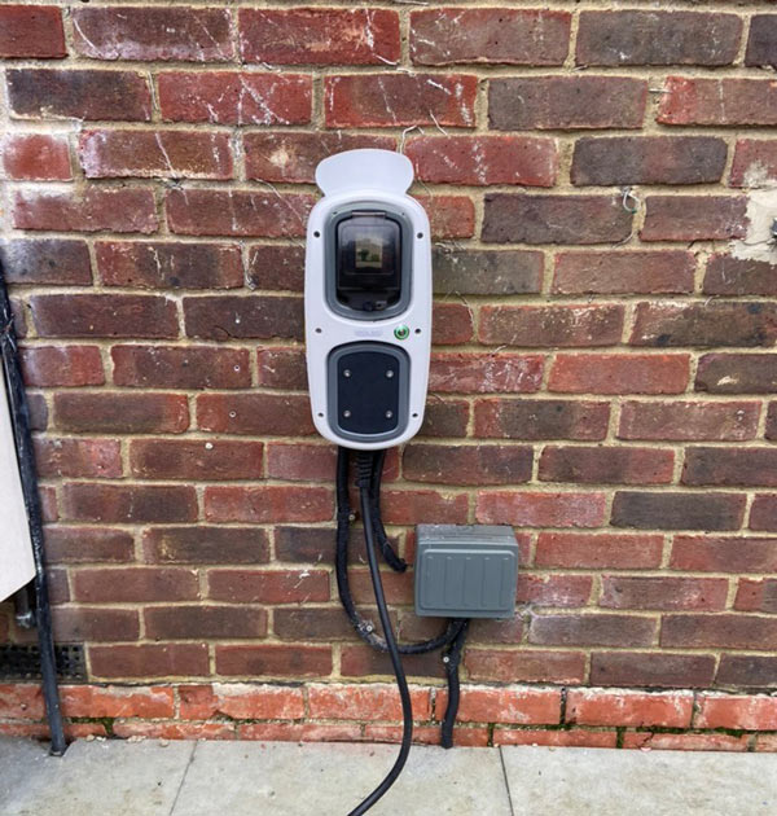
Prompt: What's nearer the camera in this picture, the white charger unit or the gray electrical box @ column 465, row 571?
Response: the white charger unit

Prompt: The weathered brick @ column 658, row 38 from the white plastic casing @ column 341, row 330, distance? Roughly is fine.
Response: 60 cm

Prompt: The weathered brick @ column 658, row 38 is how far from the camera? Roughly is fine.
Response: 145 cm

